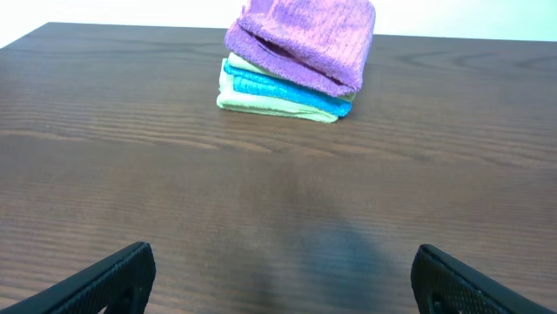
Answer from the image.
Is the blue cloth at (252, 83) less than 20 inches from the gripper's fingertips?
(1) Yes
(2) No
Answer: 1
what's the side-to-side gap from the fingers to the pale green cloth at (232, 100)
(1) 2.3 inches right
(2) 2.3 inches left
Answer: 2
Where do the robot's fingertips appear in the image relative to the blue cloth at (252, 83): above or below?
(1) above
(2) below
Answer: 2
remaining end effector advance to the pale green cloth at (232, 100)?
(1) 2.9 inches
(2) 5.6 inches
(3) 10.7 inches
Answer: 3
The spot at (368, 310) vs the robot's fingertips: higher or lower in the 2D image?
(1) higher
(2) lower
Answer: 2
